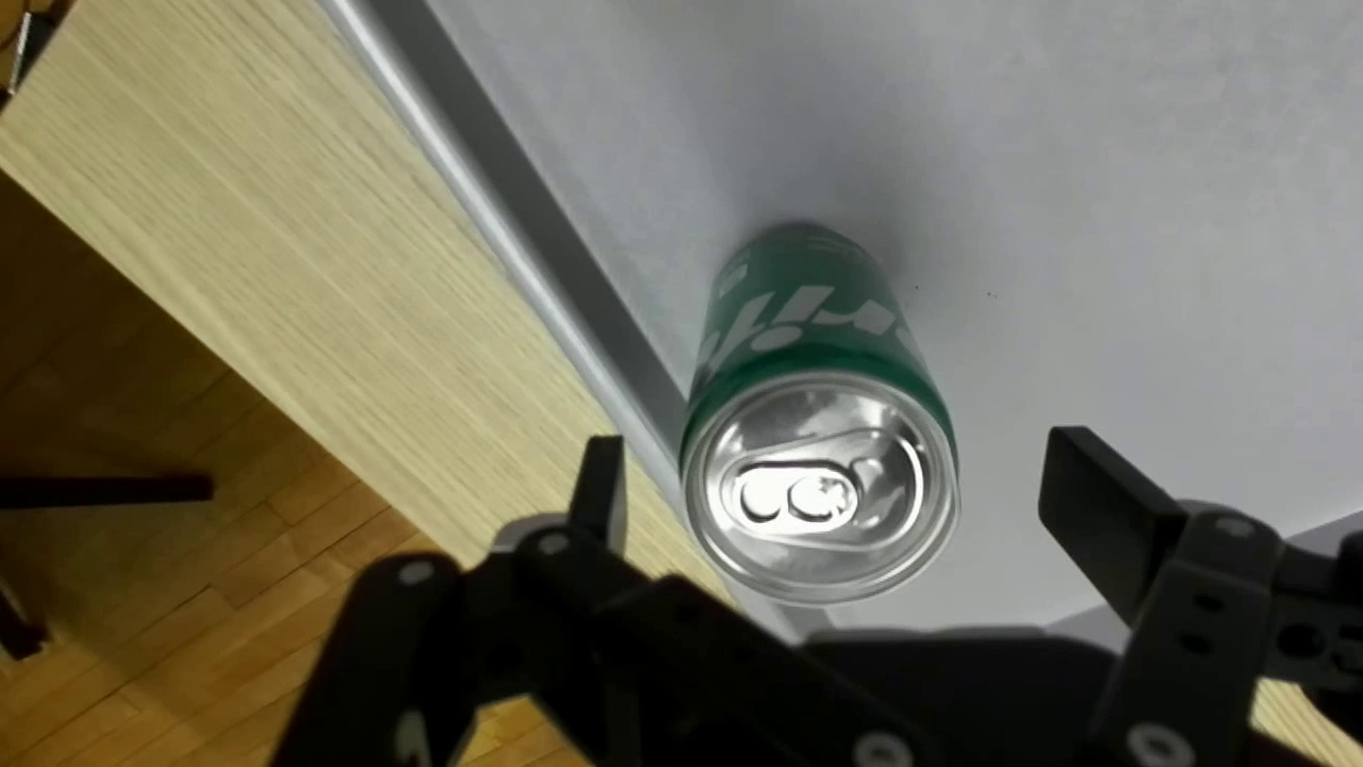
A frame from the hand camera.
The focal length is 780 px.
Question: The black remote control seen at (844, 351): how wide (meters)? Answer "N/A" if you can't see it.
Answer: N/A

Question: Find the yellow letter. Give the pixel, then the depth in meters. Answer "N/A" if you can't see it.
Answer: N/A

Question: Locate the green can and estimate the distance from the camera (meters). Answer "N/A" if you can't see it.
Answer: (819, 414), 0.145 meters

